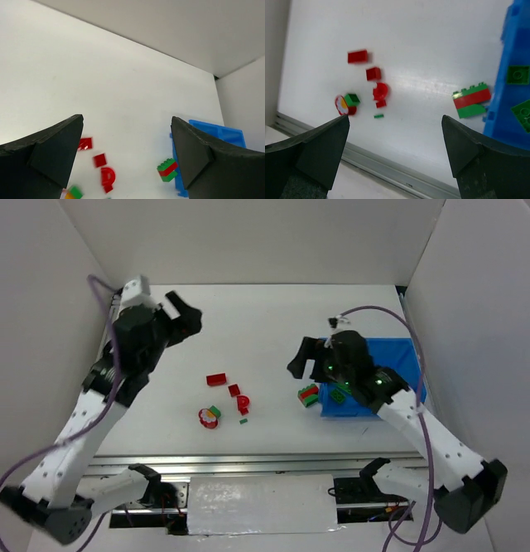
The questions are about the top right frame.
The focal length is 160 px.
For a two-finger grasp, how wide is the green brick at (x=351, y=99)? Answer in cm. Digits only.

3.5

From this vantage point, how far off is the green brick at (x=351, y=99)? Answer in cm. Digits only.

43.2

